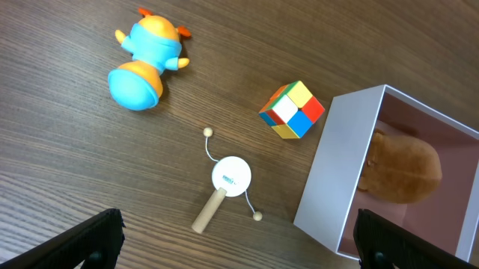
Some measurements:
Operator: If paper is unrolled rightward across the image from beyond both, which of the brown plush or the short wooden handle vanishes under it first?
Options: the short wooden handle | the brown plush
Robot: the short wooden handle
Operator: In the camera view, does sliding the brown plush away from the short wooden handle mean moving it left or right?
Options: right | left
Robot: right
